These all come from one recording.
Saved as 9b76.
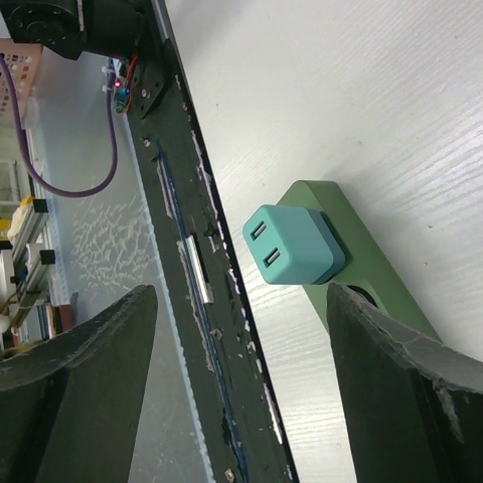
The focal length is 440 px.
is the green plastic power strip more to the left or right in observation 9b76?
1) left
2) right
2

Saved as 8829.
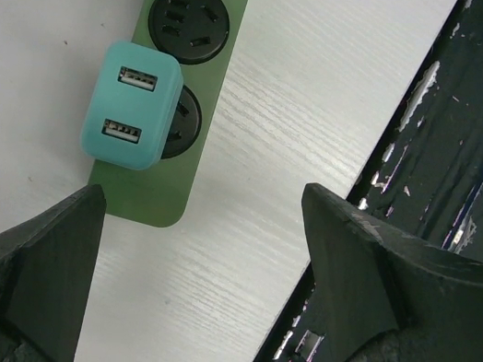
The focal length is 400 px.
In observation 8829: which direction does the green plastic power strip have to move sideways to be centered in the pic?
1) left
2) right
2

